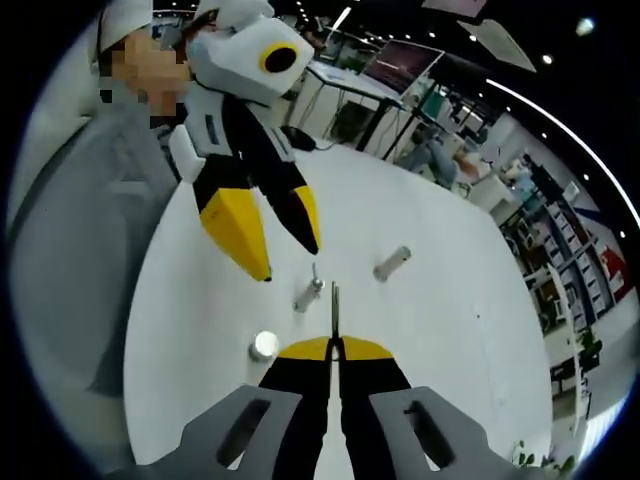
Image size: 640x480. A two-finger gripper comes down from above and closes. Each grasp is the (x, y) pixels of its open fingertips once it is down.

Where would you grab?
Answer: [[243, 334], [281, 362]]

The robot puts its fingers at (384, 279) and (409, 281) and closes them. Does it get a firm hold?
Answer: No

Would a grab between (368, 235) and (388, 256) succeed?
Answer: No

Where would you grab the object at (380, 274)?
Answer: [[383, 252], [402, 274]]

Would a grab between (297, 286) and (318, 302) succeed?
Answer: Yes

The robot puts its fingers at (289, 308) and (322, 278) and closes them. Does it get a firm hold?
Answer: Yes

